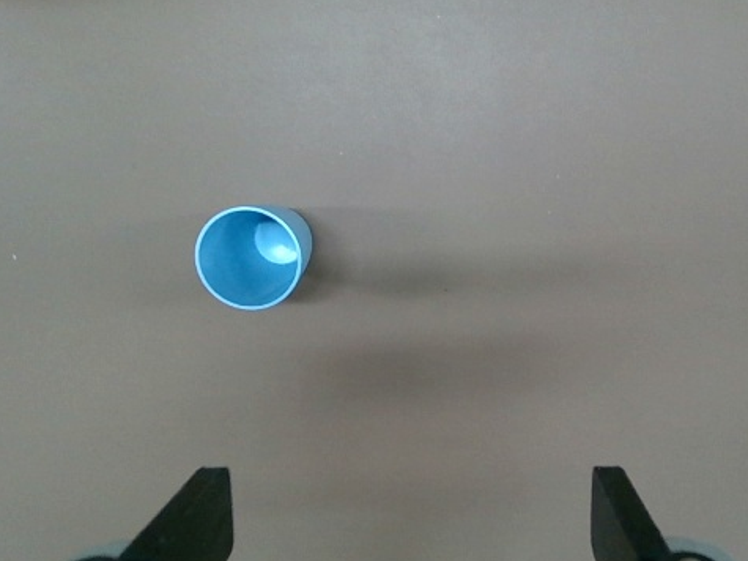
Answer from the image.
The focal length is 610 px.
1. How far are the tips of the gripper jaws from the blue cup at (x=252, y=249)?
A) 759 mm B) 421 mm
B
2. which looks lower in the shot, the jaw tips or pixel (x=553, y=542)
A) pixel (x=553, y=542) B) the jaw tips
A
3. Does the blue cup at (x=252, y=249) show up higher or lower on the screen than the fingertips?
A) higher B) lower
A
